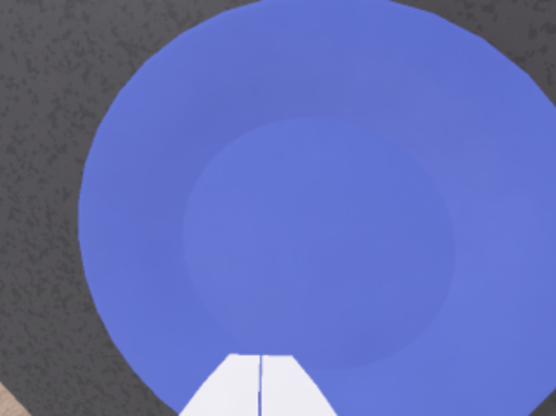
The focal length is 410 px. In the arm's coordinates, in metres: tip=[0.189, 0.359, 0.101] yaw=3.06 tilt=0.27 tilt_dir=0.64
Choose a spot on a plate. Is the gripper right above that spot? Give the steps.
Plate: at (345, 221)
Spot straight below the gripper: (309, 222)
Gap right in the image ≈ 0.019 m
Gap up in the image ≈ 0.004 m
Image right, in the arm's axes = (cos(yaw), sin(yaw)) = (cos(3.06), sin(3.06)) = (-0.997, 0.082)
Image up, in the arm's axes = (-sin(yaw), cos(yaw)) = (-0.082, -0.997)
Move = gap right × image right + gap up × image up = 0.019 × (-0.997, 0.082) + 0.004 × (-0.082, -0.997) = (-0.019, -0.002) m
Target = tip + move = (0.189, 0.359) + (-0.019, -0.002) = (0.170, 0.357) m
Length of the move = √((-0.019)² + (-0.002)²) = 0.019 m
Lined up (within 0.02 m)? 0.019 < 0.02, so yes
